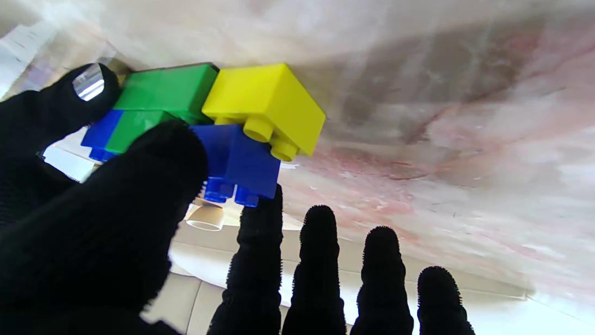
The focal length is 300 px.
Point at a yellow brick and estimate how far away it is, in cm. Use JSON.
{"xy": [266, 105], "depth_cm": 9.7}
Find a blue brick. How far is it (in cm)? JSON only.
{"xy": [236, 157], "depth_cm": 10.1}
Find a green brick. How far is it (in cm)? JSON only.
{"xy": [165, 89], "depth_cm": 12.4}
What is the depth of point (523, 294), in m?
0.396
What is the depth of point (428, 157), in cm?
13.5
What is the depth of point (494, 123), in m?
0.099
